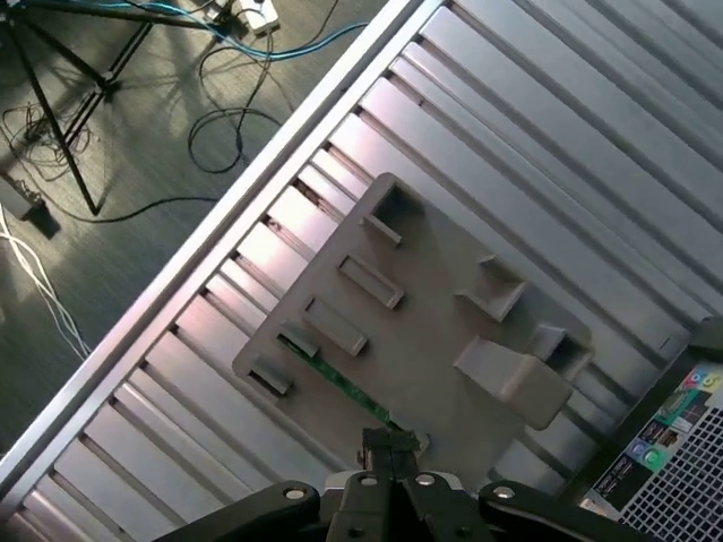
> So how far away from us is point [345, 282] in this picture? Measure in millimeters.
362
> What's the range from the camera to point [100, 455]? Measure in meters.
0.372
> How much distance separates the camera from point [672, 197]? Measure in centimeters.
36.8
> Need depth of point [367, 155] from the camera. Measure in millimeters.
375
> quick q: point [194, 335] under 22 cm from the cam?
no
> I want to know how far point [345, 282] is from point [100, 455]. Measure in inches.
10.0
